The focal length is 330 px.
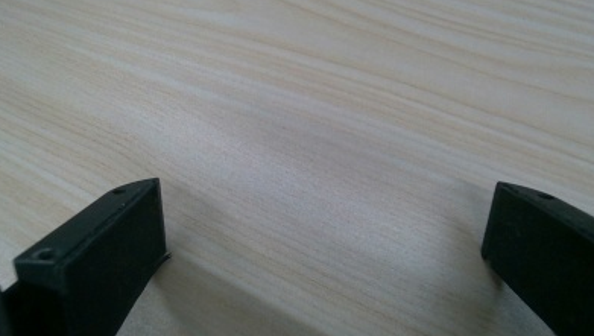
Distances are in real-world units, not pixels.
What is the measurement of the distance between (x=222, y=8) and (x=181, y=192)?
88mm

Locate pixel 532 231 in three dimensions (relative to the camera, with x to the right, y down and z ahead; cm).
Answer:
(4.9, 1.3, 7.0)

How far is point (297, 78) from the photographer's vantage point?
13.0 cm

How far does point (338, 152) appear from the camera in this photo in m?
0.116

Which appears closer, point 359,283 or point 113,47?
point 359,283

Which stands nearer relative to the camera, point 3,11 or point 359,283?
point 359,283

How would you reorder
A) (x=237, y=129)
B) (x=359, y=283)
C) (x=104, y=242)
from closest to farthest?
1. (x=104, y=242)
2. (x=359, y=283)
3. (x=237, y=129)

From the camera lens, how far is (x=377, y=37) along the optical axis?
0.140m

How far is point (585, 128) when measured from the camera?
0.399ft

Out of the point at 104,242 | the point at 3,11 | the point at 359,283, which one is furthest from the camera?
the point at 3,11

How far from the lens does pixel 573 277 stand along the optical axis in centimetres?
6.2

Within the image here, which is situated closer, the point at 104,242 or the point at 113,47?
the point at 104,242

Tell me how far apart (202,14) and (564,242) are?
0.148 meters

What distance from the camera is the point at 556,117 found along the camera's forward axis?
0.405ft

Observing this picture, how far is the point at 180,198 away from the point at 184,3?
0.094 meters

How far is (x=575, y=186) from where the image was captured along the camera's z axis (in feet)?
0.367

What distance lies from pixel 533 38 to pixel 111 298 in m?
0.176

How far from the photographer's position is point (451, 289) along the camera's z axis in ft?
0.322

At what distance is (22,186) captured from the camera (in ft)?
0.354

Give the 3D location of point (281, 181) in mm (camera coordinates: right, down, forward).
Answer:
(-5, 5, 111)

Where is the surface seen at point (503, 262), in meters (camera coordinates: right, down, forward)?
(0.050, 0.023, 0.081)

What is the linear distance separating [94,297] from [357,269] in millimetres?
69

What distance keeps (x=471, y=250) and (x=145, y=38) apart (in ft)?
0.483
